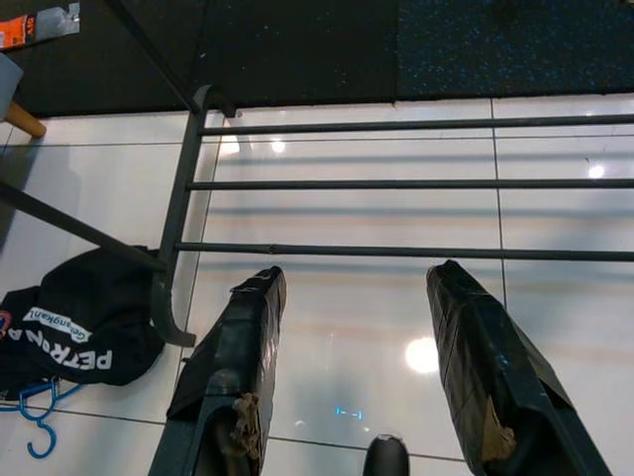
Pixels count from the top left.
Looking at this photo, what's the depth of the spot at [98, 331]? 70.4 cm
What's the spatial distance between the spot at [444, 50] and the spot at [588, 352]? 60.4 cm
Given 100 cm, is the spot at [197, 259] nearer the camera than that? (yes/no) Yes
